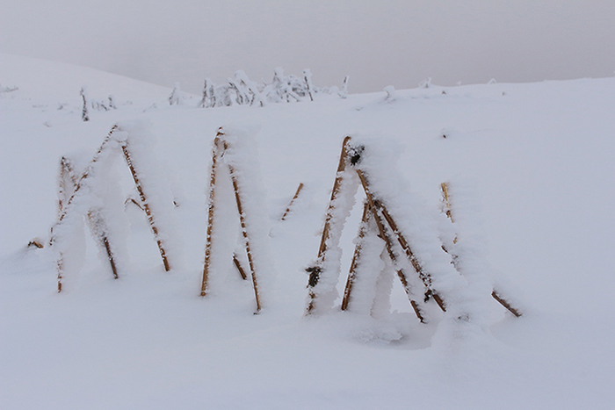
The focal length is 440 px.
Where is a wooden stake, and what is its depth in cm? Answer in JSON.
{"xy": [327, 227], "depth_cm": 230.0}
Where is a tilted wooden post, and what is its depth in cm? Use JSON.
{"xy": [211, 216], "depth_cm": 275.5}
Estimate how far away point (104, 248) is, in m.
3.129
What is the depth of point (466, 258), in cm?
210.6
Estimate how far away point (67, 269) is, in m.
2.945
